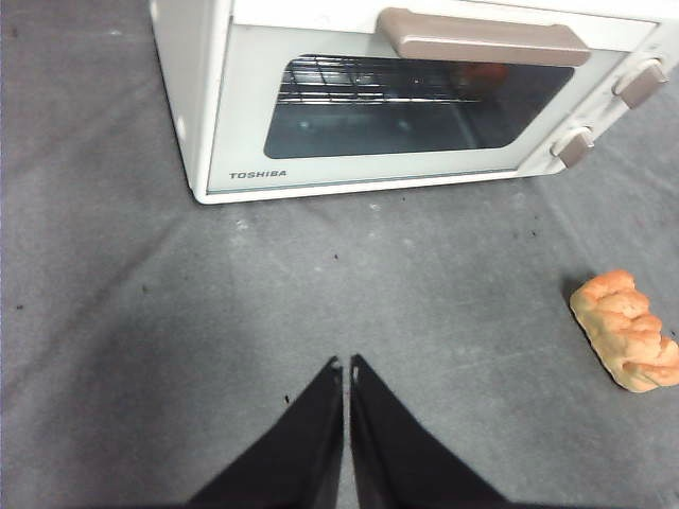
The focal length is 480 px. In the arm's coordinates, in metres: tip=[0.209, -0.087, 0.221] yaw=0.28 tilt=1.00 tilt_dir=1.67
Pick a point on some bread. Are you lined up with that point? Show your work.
Bread: pixel (640, 357)
Going straight down, the gripper lands at: (255, 487)
Offset right in the picture ≈ 0.290 m
Offset up in the picture ≈ 0.103 m
Picture right, in the arm's axes = (cos(yaw), sin(yaw)) = (cos(0.28), sin(0.28)) = (0.961, 0.276)
Picture up, in the arm's axes = (-sin(yaw), cos(yaw)) = (-0.276, 0.961)
Move = offset right * picture right + offset up * picture up = 0.290 * (0.961, 0.276) + 0.103 * (-0.276, 0.961) = (0.250, 0.179) m
New position = tip + move = (0.209, -0.087) + (0.250, 0.179) = (0.459, 0.092) m
Distance to move = sqrt(0.250^2 + 0.179^2) = 0.307 m
Lined up (within 0.02 m)? 0.307 >= 0.02, so no
